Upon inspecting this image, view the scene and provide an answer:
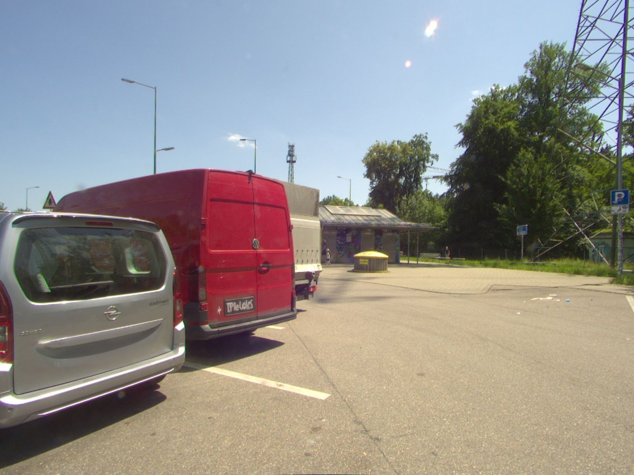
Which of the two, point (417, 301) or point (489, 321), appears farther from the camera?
point (417, 301)

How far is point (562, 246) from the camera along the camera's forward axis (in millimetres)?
47580

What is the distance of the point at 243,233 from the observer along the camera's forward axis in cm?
538

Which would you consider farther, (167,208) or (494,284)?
(494,284)

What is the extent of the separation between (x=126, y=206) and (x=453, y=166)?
5607 cm

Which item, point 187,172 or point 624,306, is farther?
point 624,306

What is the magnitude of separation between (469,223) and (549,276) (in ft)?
108

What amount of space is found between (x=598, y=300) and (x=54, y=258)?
42.6 ft

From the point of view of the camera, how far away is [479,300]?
36.5 ft

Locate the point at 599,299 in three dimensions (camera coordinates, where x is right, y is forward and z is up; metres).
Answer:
(8.30, 11.33, -1.76)

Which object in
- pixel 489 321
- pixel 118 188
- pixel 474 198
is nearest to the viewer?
pixel 118 188

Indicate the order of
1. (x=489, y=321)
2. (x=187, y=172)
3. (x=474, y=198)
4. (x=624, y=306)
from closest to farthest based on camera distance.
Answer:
(x=187, y=172), (x=489, y=321), (x=624, y=306), (x=474, y=198)

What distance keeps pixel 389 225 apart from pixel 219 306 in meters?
24.6

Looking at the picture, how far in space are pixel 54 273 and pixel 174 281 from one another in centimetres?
114

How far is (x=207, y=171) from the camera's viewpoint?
5038 mm

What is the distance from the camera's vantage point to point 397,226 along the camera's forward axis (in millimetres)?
28390

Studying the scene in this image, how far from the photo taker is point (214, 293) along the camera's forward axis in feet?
16.3

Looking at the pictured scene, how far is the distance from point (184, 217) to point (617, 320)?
28.7 feet

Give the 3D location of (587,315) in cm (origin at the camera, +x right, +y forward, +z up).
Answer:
(599, 852, -166)

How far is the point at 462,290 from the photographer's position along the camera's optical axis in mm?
13828

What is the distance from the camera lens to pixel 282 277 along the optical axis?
597 centimetres

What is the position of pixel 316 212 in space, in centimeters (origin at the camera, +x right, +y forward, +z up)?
(0, 958, 59)

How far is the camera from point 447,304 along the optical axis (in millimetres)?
10275
